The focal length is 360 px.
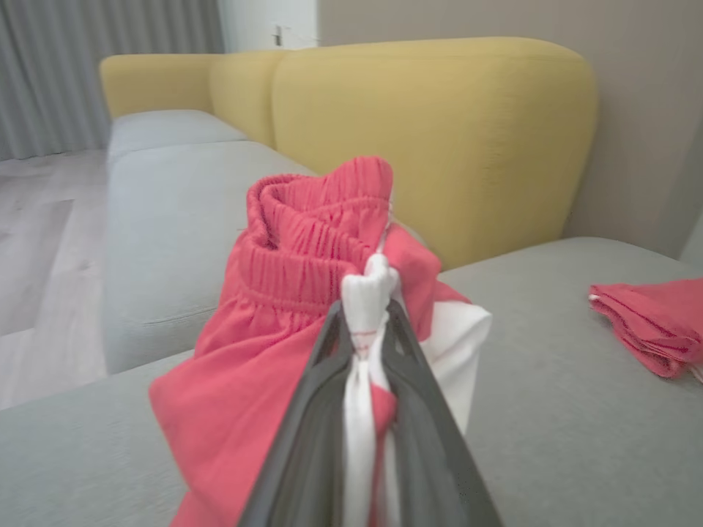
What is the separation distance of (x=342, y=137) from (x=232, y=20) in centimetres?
236.5

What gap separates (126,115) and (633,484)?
8.795 ft

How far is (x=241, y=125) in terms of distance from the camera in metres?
1.858

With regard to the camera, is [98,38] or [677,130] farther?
[98,38]

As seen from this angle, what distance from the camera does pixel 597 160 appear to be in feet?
2.402

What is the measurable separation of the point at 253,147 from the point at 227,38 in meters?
2.153

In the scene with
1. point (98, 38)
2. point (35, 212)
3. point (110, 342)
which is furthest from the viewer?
point (98, 38)

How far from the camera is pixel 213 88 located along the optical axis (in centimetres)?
229.6

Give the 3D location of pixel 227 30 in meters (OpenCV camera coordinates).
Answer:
(-0.963, -1.813, 2.846)

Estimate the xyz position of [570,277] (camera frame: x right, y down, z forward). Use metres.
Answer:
(0.309, 0.019, 0.492)

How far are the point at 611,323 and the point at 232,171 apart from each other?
93.6 centimetres

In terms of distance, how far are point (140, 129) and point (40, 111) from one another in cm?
177.7

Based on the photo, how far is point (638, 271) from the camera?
0.520 m

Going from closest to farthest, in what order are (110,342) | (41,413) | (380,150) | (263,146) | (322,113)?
(41,413) → (110,342) → (380,150) → (322,113) → (263,146)

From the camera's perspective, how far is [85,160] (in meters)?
2.653

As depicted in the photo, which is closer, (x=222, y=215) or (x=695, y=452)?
(x=695, y=452)

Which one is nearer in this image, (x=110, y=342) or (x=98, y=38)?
(x=110, y=342)

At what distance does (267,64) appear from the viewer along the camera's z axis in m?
1.485

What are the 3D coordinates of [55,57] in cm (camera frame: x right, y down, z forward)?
(-214.2, -149.5, 261.1)

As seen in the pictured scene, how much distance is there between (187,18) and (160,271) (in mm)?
3228

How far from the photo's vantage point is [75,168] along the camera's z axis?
2468mm

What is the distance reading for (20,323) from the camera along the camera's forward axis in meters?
1.004

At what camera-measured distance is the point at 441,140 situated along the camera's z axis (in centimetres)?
67.6
